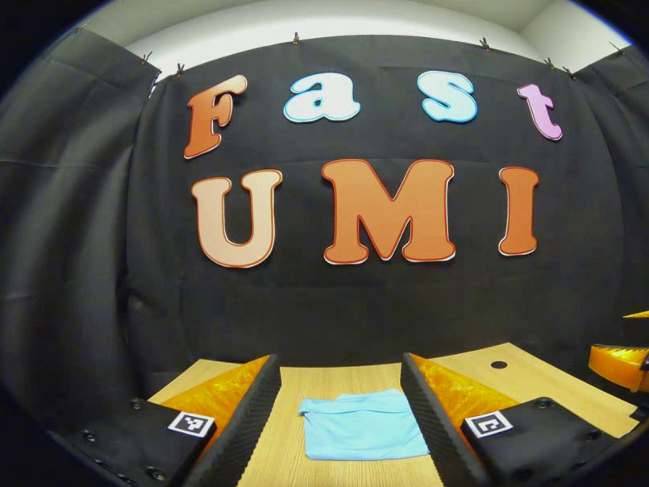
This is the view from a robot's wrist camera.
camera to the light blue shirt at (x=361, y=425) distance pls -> 16.2 in
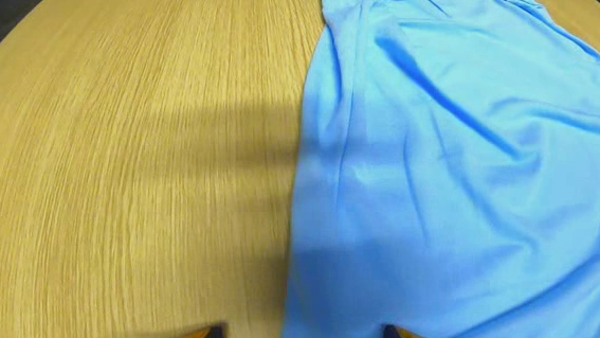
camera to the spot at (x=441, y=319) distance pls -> 5.5 in
